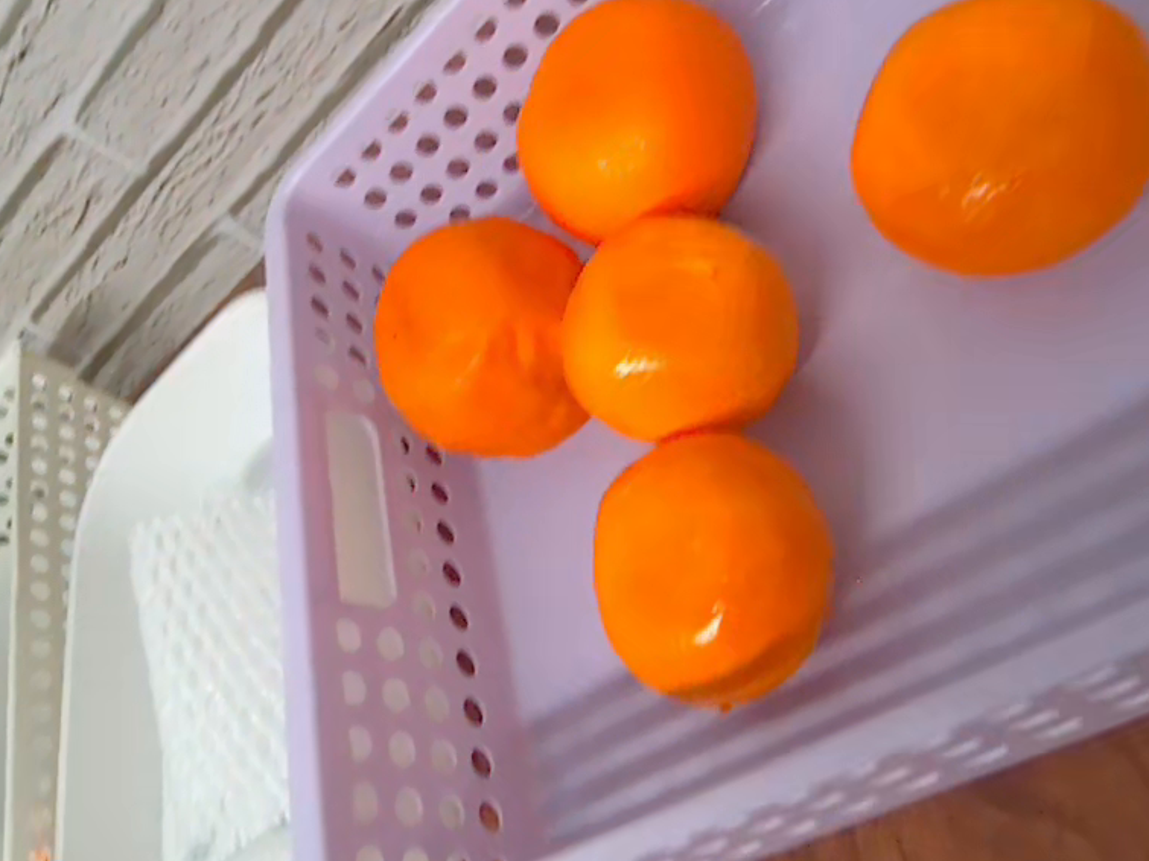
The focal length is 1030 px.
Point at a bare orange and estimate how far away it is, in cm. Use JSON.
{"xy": [709, 528], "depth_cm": 24.1}
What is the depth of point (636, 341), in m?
0.275
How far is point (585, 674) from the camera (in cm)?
30.9
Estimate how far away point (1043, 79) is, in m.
0.214
